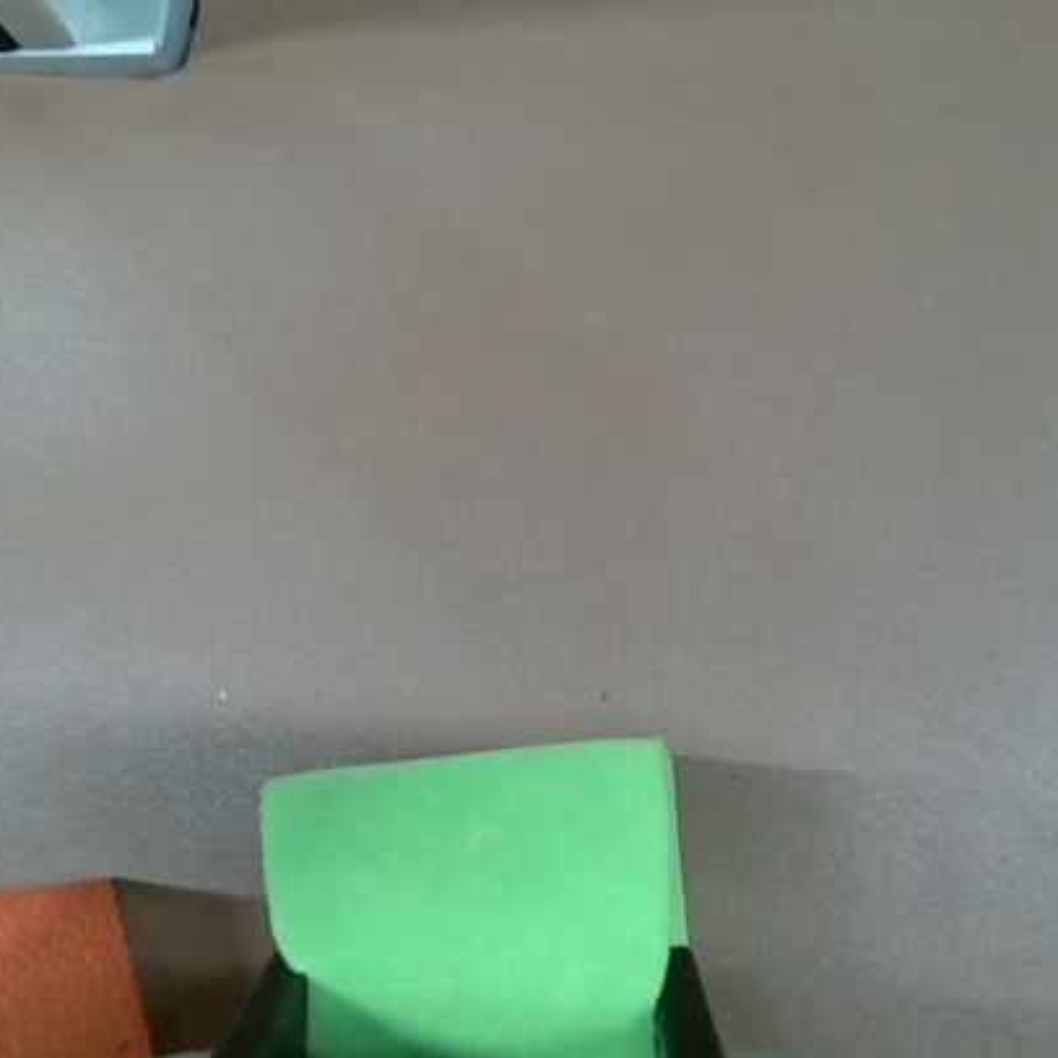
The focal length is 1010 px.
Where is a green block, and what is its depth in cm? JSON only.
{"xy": [477, 908], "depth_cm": 14.2}
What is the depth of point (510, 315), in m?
0.218
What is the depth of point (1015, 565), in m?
0.192
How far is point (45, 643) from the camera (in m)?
0.223
